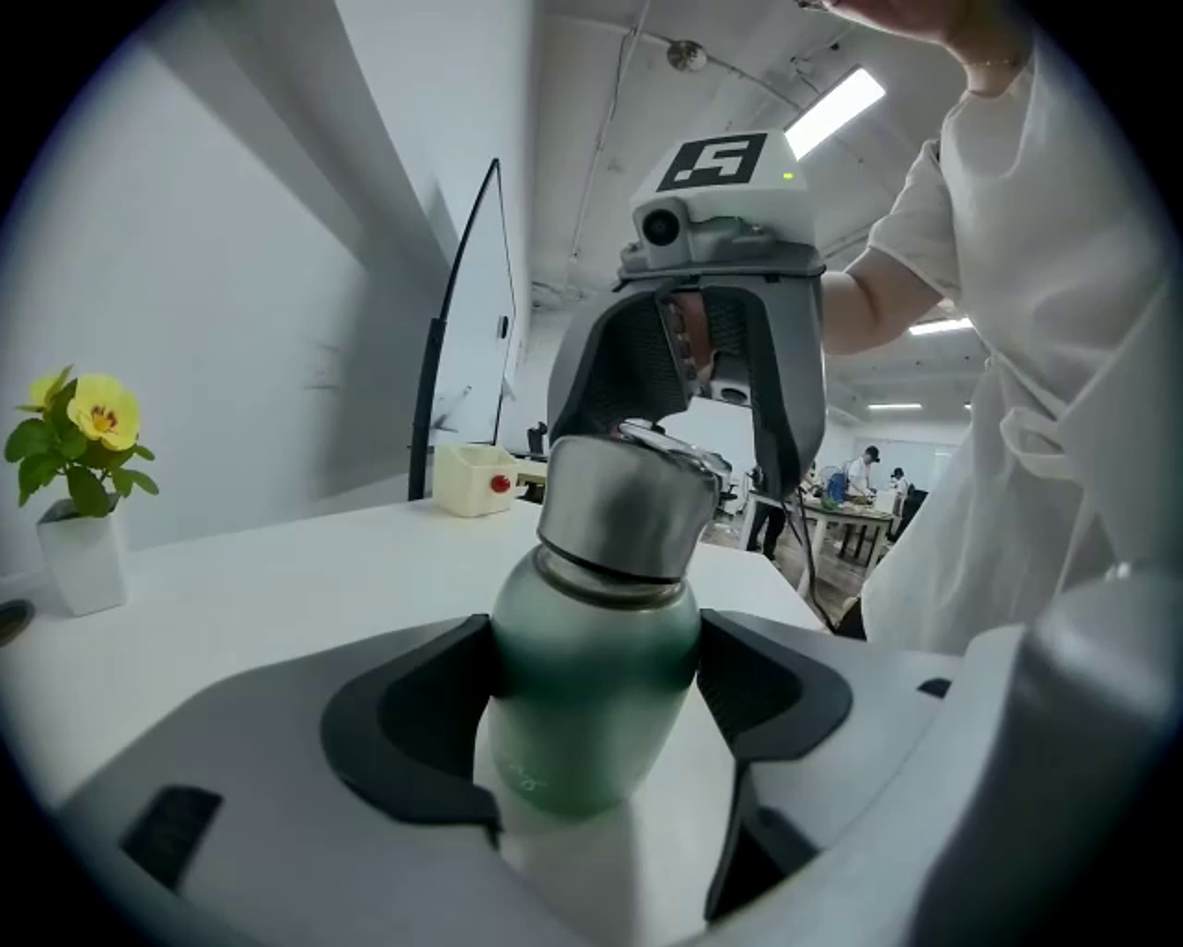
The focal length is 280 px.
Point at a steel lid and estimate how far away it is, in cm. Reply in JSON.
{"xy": [620, 494], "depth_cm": 7.5}
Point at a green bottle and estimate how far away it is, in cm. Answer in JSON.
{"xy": [594, 696], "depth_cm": 7.3}
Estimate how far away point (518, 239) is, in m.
1.98
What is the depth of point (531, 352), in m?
4.41
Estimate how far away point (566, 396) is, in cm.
12.0
